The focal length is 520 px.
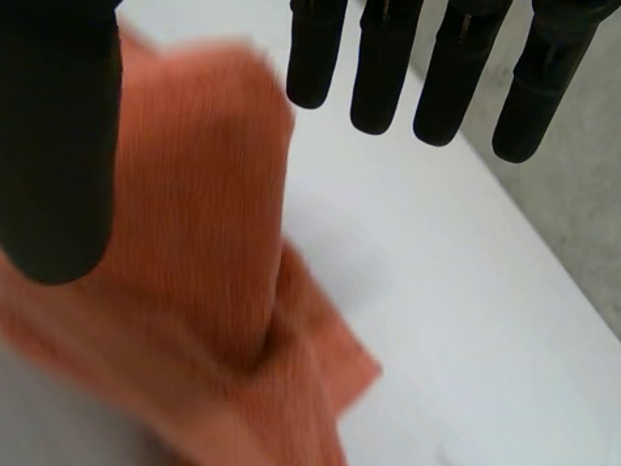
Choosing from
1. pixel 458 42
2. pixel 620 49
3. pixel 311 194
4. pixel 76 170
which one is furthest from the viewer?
pixel 620 49

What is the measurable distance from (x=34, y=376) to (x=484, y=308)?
0.322 metres

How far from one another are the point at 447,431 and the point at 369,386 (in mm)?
58

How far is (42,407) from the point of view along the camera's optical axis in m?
0.164

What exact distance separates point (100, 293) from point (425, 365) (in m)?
0.204

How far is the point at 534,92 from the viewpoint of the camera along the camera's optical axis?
0.140m

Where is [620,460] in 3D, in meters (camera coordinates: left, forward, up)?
(-0.243, 0.395, -0.178)

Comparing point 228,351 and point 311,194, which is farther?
point 311,194

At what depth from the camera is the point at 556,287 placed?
0.534 metres

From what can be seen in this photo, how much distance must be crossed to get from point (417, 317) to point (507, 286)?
6.36 inches

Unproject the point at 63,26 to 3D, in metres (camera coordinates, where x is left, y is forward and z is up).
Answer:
(0.028, 0.059, 0.023)

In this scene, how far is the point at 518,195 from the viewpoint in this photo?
0.596m

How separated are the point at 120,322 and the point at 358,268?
18.0 cm

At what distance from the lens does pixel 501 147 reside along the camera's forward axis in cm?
15.5

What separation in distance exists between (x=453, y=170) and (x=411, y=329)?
0.854ft

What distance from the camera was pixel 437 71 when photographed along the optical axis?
154mm

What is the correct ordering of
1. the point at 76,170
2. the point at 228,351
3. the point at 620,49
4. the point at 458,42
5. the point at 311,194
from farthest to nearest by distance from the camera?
1. the point at 620,49
2. the point at 311,194
3. the point at 228,351
4. the point at 458,42
5. the point at 76,170

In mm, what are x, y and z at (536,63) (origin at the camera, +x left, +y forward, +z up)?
(-58, 134, 44)

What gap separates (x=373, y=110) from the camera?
17.1 centimetres

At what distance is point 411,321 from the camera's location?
322mm

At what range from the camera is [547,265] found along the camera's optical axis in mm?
554

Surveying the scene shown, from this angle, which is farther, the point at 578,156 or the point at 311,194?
the point at 578,156
